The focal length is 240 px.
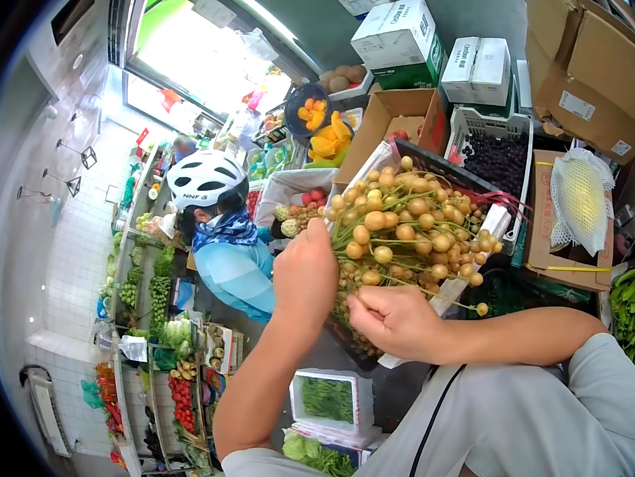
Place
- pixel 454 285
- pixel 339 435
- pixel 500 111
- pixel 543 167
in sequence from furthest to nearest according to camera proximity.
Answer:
pixel 339 435 → pixel 500 111 → pixel 543 167 → pixel 454 285

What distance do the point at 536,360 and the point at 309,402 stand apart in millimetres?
1761

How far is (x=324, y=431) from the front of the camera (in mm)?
1272

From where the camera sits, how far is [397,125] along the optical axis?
1094 mm

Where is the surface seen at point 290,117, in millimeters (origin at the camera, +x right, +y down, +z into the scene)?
(-198, -805, 1483)

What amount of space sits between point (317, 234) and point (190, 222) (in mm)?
592

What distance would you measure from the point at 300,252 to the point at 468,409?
0.983 feet

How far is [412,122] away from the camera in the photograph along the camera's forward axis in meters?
1.041

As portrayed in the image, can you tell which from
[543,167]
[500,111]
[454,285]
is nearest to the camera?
[454,285]

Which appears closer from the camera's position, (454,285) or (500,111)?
(454,285)

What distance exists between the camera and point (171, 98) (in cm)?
245.0

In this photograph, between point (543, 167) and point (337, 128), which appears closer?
point (543, 167)

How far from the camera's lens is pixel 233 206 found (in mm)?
718

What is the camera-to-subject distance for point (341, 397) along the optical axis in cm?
139.5

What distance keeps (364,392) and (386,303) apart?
144.0cm

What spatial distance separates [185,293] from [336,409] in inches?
123.58

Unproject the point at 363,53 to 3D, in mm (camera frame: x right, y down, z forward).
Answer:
(168, -777, 797)

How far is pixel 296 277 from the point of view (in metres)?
0.280

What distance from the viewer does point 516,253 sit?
742 mm

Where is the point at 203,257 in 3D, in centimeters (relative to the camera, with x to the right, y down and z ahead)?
(-34.9, 5.7, 68.3)

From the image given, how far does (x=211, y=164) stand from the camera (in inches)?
24.36

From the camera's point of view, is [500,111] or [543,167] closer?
[543,167]

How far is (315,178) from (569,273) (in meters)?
1.141
